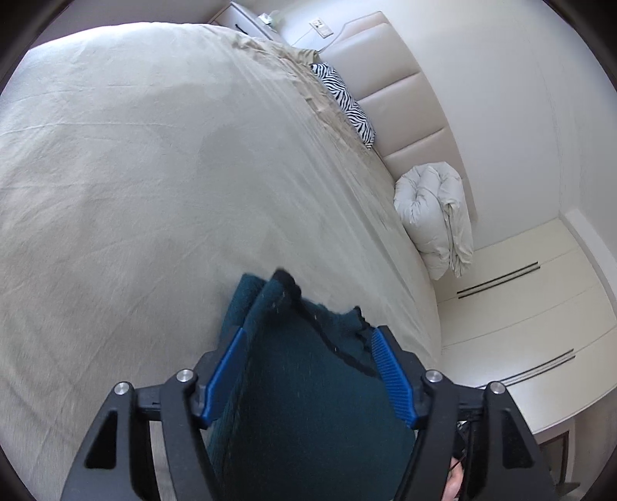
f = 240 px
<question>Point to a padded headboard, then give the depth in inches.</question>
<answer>(405, 100), 47.4 inches</answer>
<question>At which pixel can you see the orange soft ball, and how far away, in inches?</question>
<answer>I don't see the orange soft ball anywhere in the frame.</answer>
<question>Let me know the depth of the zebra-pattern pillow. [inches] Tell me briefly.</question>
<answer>43.9 inches or so.</answer>
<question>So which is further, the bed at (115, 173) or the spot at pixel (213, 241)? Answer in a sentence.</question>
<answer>The spot at pixel (213, 241) is deeper.</answer>
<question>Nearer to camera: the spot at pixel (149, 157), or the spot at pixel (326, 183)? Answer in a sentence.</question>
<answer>The spot at pixel (149, 157) is nearer.</answer>
